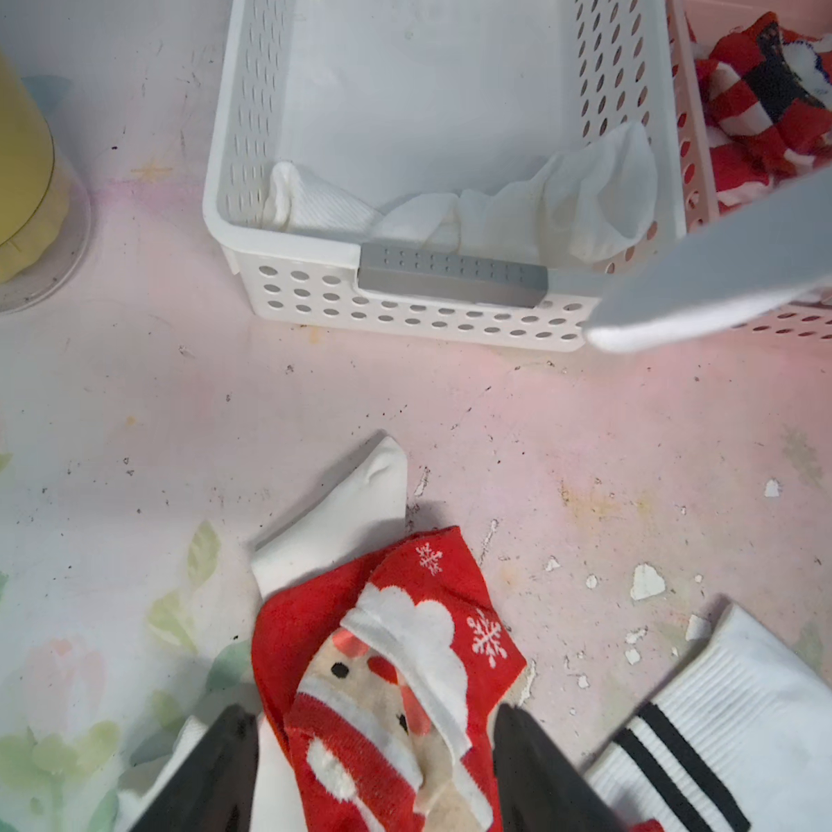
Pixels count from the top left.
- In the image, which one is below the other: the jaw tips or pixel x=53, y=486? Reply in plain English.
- The jaw tips appear below pixel x=53, y=486 in the image.
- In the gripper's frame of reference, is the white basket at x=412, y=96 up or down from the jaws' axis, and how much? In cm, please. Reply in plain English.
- It's 14.2 centimetres up.
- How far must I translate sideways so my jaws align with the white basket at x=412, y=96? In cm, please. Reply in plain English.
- 2.4 centimetres to the right, approximately.
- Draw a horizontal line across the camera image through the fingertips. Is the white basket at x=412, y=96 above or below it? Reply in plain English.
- The white basket at x=412, y=96 appears above the fingertips in the camera image.
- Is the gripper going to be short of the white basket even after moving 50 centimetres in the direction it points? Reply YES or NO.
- NO
